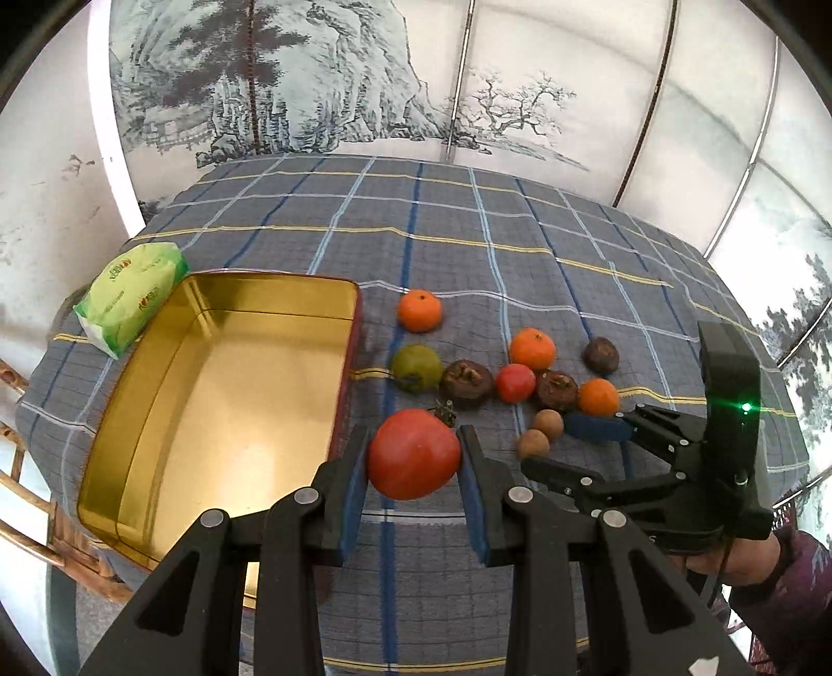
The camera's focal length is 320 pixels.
> i wonder if the big red tomato is wider than 5 centimetres
Write 1 for yes and 0 for no.
0
> Depth reading at the gold-lined tin?
Around 26.6 centimetres.
> Checking: how far is the big red tomato from my camera right now?
Around 10.0 centimetres.
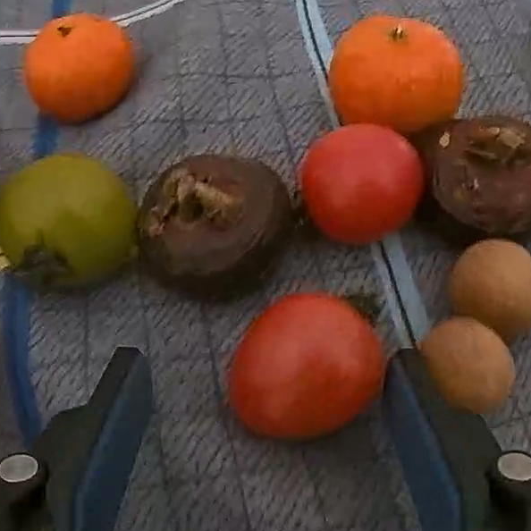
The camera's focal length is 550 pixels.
> i wonder if the red tomato is wider than 7 centimetres
Write 1 for yes and 0 for no.
0
> Depth reading at the red tomato?
Around 10.6 centimetres.
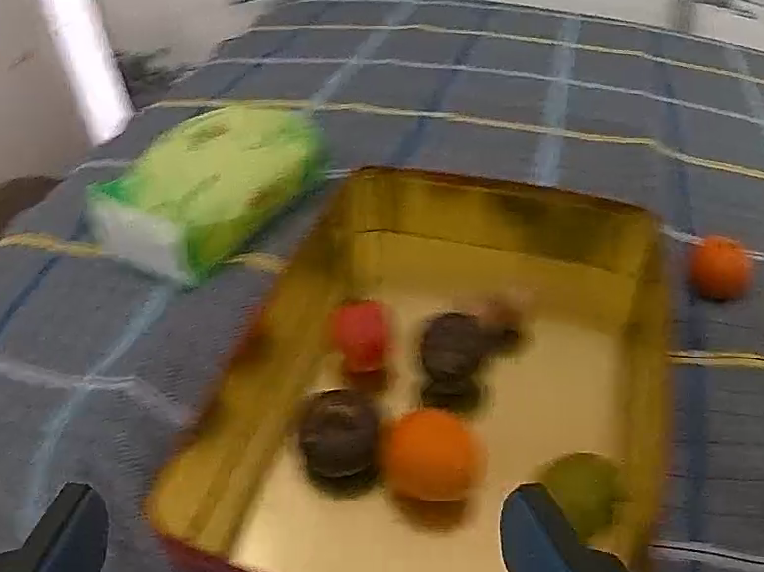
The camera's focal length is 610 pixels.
> Depth reading at the grey plaid tablecloth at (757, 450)?
Around 22.6 centimetres.
